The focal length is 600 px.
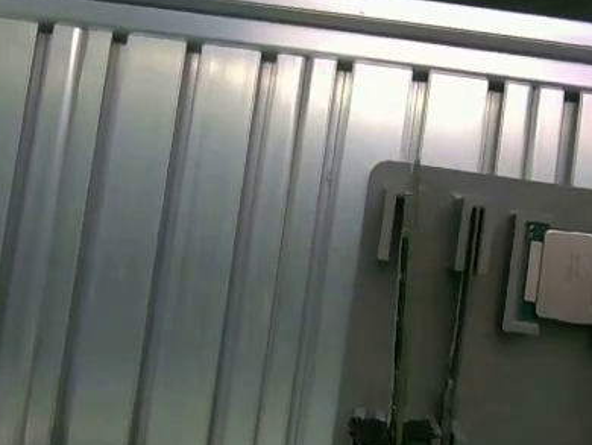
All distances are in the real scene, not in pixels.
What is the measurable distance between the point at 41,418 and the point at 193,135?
0.163m

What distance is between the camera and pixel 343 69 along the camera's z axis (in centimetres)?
31.4

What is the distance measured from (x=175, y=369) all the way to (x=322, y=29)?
191mm

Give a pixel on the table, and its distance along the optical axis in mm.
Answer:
[151,268], 316 mm

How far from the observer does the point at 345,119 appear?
0.310 m

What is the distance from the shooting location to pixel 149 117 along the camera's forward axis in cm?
31.9

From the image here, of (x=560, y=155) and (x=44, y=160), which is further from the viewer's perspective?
(x=44, y=160)

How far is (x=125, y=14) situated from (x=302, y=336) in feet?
0.628

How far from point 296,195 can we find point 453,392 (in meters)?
0.125

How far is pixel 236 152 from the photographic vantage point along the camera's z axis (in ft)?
1.029

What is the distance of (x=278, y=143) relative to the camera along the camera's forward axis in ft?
1.022

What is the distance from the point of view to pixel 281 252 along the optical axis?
1.013 feet

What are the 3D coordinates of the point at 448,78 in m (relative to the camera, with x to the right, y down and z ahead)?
(0.079, -0.075, 0.302)

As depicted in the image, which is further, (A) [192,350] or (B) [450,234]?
(A) [192,350]

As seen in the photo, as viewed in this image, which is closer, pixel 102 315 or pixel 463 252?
pixel 463 252

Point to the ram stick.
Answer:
(401, 299)

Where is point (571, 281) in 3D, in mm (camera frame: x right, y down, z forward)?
(129, 28, 268)

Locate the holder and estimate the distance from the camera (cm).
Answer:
(545, 422), 28.0 cm

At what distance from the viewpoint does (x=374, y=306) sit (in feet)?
0.957

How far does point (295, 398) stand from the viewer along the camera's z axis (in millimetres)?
305
